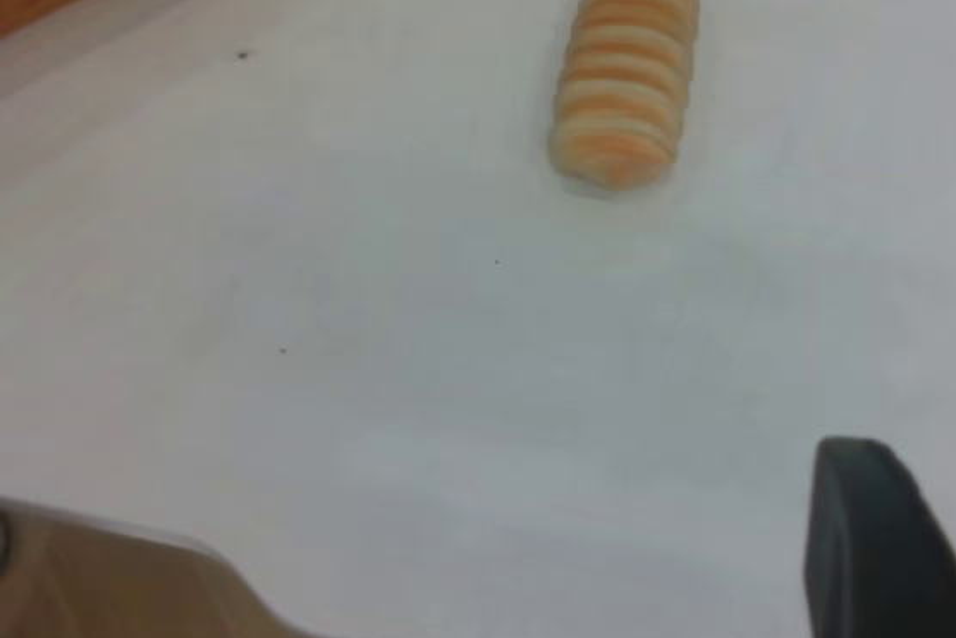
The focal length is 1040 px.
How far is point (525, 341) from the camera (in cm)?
47.1
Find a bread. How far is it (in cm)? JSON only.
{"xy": [628, 66], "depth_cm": 50.1}
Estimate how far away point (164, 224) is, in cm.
48.8
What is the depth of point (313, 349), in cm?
46.3
